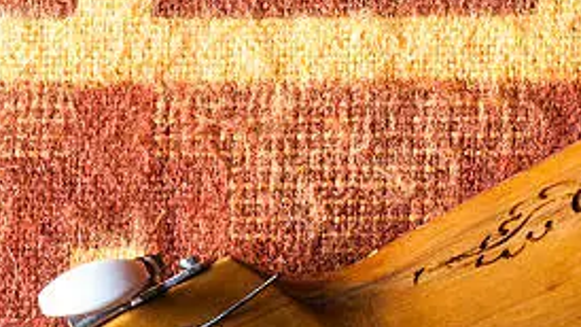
Taking its longest dimension, the white tuning peg button seen at (94, 287) measures about 0.9 inches.
The camera sees the white tuning peg button seen at (94, 287) at a depth of 19.6 inches.
